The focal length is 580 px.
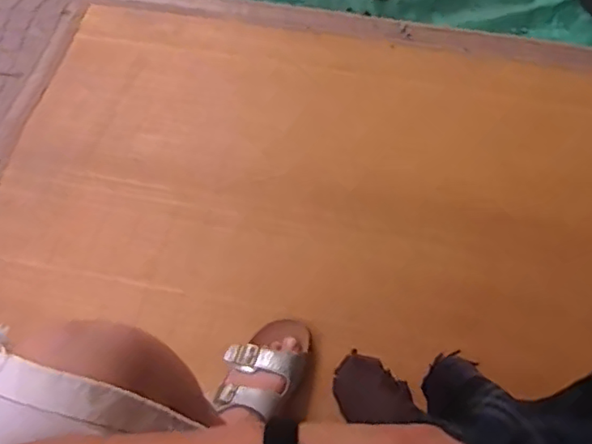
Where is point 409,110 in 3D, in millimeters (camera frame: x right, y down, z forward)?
(222, -217, 1099)

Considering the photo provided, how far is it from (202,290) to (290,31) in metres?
0.553

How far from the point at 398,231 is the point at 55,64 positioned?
0.759 metres

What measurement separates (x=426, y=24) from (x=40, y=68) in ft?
2.573

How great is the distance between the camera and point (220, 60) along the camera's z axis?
3.771ft

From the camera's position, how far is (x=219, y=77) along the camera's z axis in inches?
44.46

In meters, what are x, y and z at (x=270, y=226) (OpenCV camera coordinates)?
(-0.043, 0.008, 1.049)

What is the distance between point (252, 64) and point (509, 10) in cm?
54.2

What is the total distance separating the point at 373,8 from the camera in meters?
1.163

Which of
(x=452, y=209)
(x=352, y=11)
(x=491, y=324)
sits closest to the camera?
(x=491, y=324)

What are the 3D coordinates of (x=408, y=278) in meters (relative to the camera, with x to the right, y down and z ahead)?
(0.201, 0.100, 1.010)

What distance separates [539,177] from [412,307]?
0.343m

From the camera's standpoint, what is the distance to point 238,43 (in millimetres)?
1168

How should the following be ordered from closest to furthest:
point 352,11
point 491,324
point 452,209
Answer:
point 491,324, point 452,209, point 352,11

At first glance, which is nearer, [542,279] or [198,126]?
[542,279]

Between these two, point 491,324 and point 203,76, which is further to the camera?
point 203,76

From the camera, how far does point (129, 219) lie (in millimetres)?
1048

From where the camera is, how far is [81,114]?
114.2 centimetres

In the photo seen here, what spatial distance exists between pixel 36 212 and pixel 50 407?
77.3cm

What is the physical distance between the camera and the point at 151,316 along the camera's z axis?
0.970m

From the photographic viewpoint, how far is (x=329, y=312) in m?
1.003

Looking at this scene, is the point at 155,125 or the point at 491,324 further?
the point at 155,125

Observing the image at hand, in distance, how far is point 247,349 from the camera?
88.4cm
